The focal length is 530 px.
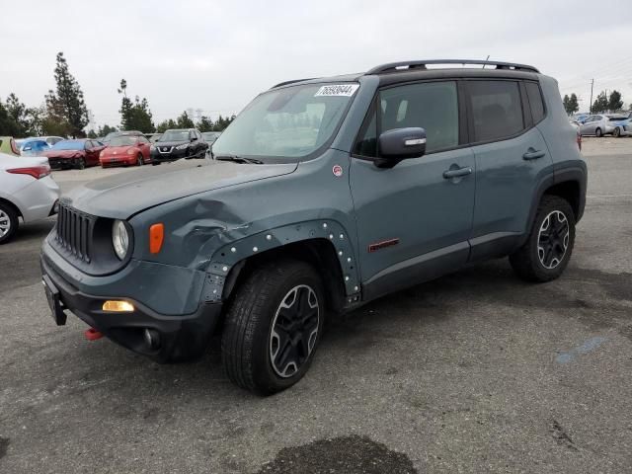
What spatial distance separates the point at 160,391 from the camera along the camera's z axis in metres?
3.10

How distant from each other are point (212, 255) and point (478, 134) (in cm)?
234

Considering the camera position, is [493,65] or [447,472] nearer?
[447,472]

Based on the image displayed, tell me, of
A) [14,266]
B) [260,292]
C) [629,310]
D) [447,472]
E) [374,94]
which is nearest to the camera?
[447,472]

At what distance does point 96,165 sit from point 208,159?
23.7 meters

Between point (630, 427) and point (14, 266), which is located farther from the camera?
point (14, 266)

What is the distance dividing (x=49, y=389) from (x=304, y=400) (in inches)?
60.7

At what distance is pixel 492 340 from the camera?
11.8 ft

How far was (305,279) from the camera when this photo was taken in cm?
295

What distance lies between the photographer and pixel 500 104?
4203 mm

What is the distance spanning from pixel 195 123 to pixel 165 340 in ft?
235

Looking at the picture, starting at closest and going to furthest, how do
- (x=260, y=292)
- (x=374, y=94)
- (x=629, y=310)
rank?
1. (x=260, y=292)
2. (x=374, y=94)
3. (x=629, y=310)

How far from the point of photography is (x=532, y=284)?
4.66 m

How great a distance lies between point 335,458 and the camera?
7.95 feet

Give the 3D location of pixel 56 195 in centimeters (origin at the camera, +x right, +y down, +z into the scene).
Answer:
(-376, -61, 774)

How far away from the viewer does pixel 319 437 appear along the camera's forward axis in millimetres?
2580

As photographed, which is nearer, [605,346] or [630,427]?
[630,427]

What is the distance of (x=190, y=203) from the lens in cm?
258

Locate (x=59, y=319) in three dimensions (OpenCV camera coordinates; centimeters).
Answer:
(-147, 47, 306)

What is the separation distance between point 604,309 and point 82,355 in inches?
150

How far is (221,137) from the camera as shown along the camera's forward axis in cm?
414

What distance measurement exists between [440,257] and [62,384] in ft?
8.40

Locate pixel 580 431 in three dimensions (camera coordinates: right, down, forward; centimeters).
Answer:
(126, 93, 255)
